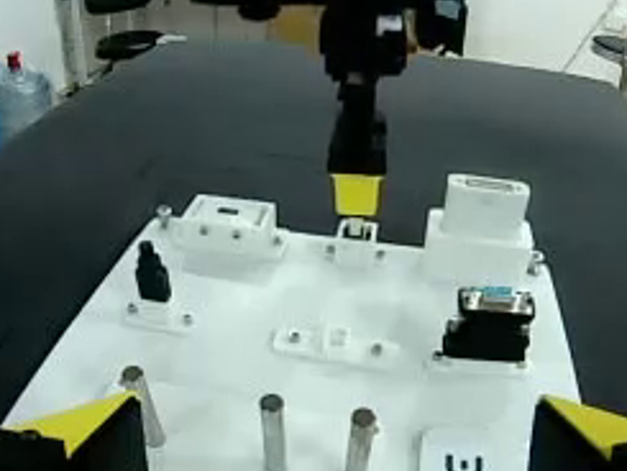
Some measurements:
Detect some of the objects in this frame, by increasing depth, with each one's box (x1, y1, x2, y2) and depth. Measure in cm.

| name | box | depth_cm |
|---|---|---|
| black rectangular connector | [440, 287, 535, 363] | 22.4 |
| small black connector | [136, 241, 171, 305] | 24.5 |

